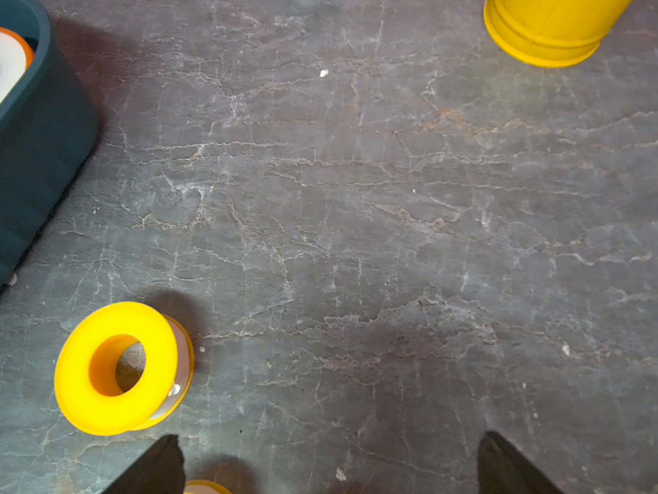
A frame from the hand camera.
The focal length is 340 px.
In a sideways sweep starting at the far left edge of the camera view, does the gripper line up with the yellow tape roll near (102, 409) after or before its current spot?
before
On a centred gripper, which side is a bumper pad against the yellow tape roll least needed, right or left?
right
